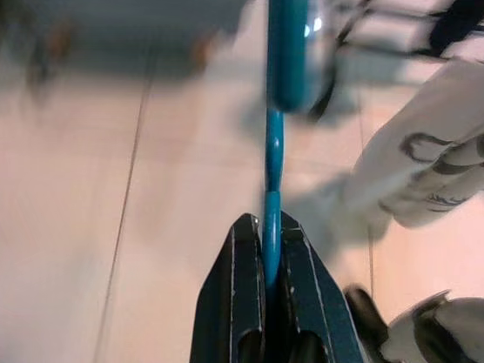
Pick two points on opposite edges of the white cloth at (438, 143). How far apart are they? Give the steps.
Actual size ≈ 16.1 cm
Endpoints: (403, 109), (482, 187)
Size in pixels = √((482 − 403)² + (187 − 109)²) = 111 px
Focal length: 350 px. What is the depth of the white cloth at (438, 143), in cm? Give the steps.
Depth = focal length × actual size / size in pixels = 350 × 16.1 / 111 = 50.8 cm
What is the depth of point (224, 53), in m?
0.886
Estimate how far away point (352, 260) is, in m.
0.806
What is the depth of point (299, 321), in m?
0.065
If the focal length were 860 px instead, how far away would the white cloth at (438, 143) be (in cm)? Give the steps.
Depth = focal length × actual size / size in pixels = 860 × 16.1 / 111 = 124.7 cm
